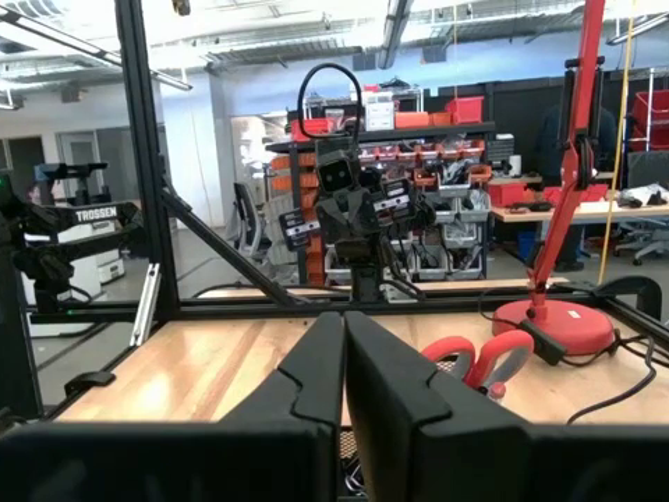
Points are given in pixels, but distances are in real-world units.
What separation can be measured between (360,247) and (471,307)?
21.5 centimetres

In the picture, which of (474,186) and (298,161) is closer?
(474,186)

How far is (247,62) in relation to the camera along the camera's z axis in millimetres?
4943

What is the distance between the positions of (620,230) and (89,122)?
17.096 feet

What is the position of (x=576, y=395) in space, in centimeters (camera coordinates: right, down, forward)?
(26.2, 15.8, 51.1)

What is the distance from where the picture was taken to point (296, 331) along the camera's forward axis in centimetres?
73.0

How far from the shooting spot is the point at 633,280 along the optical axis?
0.765 metres

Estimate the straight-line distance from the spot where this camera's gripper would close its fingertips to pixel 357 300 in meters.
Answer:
0.682

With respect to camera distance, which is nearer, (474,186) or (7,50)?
(474,186)

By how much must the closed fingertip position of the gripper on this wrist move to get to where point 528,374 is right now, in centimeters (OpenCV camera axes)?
(23.1, 12.9, 45.0)

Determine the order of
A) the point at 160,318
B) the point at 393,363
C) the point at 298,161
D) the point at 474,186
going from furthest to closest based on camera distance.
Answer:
1. the point at 298,161
2. the point at 474,186
3. the point at 160,318
4. the point at 393,363

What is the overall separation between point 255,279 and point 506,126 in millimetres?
3570

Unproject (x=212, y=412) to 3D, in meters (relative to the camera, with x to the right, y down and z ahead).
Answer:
(-0.139, 0.182, 0.497)

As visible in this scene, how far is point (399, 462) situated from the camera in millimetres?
65

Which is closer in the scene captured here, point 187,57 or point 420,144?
point 420,144

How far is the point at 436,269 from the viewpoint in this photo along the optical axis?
7.955 feet

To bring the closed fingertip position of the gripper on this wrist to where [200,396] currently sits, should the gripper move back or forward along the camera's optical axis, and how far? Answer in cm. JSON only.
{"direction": "forward", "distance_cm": 42.3}

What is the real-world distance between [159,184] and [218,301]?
241 millimetres

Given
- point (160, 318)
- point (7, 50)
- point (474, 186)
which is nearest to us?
point (160, 318)

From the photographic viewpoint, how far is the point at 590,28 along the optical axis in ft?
1.412

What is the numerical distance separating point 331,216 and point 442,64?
4.867m

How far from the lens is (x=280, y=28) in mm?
4777

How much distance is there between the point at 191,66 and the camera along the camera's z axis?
4810 mm

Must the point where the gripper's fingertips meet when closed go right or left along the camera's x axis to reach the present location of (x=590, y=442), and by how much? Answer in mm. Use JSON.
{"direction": "right", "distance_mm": 18}

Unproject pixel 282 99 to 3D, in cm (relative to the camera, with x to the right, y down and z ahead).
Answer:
(-60.3, -171.6, 508.2)

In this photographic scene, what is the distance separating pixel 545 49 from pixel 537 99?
1391 millimetres

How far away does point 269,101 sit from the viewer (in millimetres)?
5074
